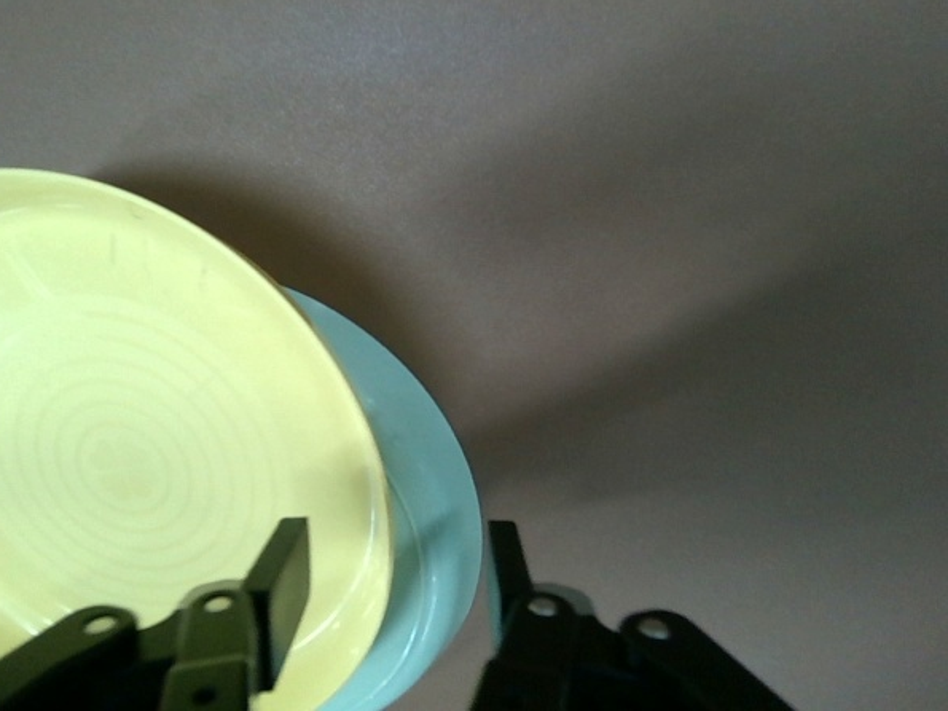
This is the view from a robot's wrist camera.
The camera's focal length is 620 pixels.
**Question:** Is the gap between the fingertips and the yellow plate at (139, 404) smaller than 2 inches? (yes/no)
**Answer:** No.

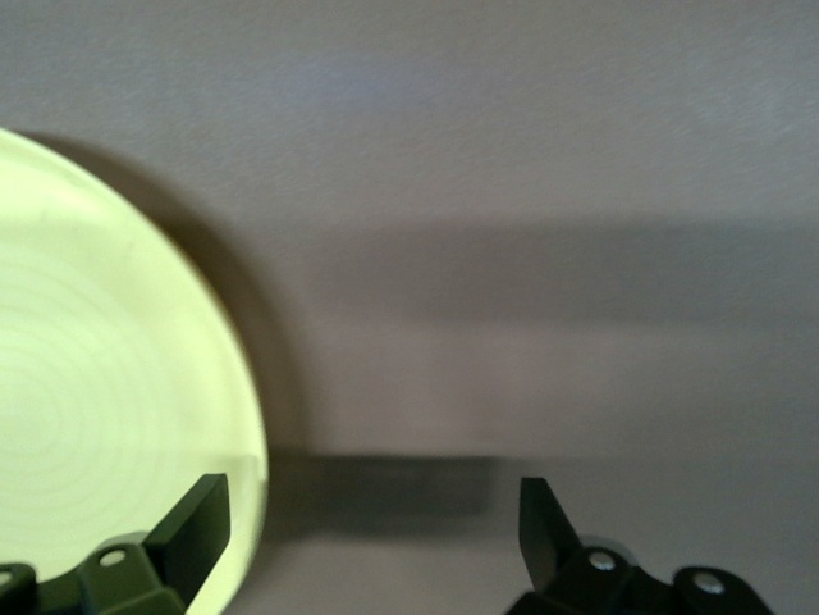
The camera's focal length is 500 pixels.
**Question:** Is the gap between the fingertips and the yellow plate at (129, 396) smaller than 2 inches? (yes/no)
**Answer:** No.

